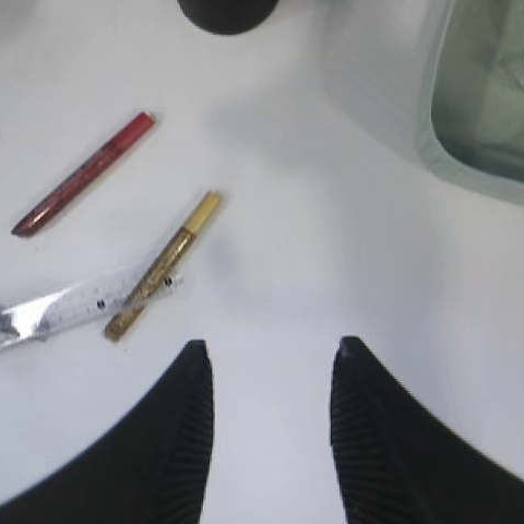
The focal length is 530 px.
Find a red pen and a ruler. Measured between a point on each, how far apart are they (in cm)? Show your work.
Red pen: at (130, 135), depth ≈ 38.9 cm
Ruler: at (88, 300), depth ≈ 38.7 cm
Offset across the image ≈ 12.3 cm
Depth offset = 38.9 − 38.7 = 0.2 cm
Straight-line distance = √(offset across the image² + depth offset²) = √(12.3² + 0.2²) = 12.3 cm
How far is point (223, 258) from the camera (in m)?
0.389
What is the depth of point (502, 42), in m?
0.384
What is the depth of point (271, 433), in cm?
37.9
